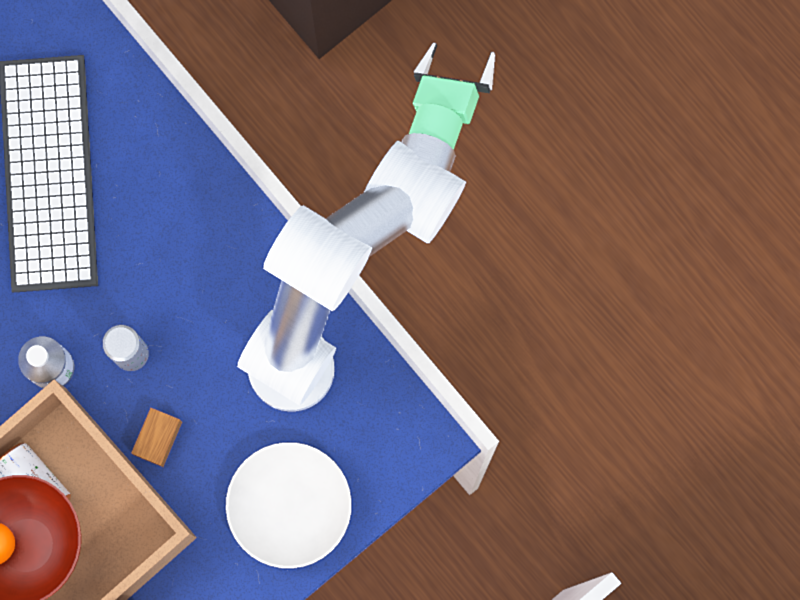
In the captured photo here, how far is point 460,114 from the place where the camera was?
3.203 meters

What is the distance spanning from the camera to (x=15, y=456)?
345.7 centimetres

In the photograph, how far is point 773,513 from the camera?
14.583 ft

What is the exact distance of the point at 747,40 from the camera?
4578mm

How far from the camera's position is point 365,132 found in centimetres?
455.4

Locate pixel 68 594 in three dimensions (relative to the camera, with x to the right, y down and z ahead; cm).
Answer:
(-49.2, 43.7, 349.8)

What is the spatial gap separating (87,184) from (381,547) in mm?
1160

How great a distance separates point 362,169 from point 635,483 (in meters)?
0.796

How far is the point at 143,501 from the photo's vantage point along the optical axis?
11.542 feet

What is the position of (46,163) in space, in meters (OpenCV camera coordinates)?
(-0.537, -0.207, 3.582)

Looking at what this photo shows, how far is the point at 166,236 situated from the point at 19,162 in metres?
0.250

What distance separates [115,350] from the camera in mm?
3419

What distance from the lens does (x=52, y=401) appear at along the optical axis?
347.6 centimetres

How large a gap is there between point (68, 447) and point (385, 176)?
73.2cm

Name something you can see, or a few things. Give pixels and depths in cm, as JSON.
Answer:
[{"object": "block", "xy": [156, 437], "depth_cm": 349.8}, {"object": "bottle", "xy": [45, 362], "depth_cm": 341.0}]

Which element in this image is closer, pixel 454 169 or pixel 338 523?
pixel 338 523

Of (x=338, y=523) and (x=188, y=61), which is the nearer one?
(x=338, y=523)
